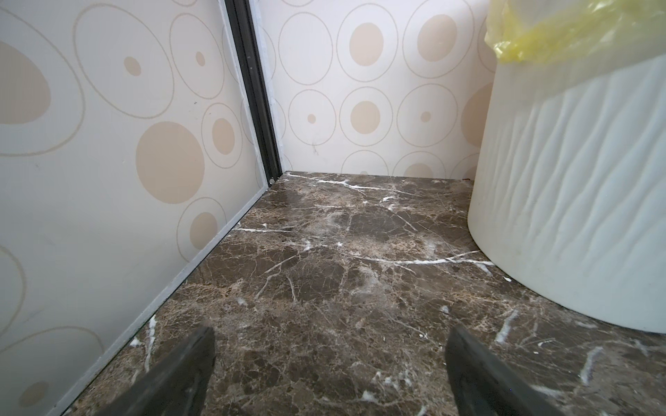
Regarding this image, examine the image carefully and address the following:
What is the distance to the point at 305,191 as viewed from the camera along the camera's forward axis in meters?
0.433

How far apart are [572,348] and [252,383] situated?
0.859ft

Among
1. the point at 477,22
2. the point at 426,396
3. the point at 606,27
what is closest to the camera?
the point at 606,27

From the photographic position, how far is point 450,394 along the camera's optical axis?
171mm

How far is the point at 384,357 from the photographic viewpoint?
0.638 ft

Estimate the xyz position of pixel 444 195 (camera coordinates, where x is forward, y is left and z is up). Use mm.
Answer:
(388, -190, 20)

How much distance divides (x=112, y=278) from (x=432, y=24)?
536mm

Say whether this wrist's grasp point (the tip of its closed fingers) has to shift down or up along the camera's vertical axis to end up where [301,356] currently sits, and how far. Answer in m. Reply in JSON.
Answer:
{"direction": "down", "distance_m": 0.069}

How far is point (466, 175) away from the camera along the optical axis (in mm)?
458

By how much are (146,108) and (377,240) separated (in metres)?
0.327

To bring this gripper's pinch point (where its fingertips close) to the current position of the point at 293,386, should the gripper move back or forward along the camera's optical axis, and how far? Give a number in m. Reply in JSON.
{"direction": "forward", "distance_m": 0.089}

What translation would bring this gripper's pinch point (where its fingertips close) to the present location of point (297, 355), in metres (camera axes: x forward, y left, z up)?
(0.108, 0.028, -0.068)

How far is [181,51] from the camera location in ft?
1.060

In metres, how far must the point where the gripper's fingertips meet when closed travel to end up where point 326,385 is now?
0.118

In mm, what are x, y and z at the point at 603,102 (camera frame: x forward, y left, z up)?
(146, -172, 62)

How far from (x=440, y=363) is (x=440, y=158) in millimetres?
363

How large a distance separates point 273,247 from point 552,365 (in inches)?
11.49

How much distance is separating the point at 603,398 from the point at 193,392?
260mm

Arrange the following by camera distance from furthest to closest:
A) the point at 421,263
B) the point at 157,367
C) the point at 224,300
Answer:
the point at 421,263 > the point at 224,300 > the point at 157,367

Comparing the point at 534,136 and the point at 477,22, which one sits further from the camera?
the point at 477,22

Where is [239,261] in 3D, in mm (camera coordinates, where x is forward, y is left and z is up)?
(299, 116, -64)

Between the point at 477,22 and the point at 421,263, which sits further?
the point at 477,22

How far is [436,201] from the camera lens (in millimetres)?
375

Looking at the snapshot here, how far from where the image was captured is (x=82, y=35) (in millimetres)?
223

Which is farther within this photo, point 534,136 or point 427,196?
point 427,196

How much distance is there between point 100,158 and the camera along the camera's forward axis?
9.54 inches

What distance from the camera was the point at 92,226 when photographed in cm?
23.9
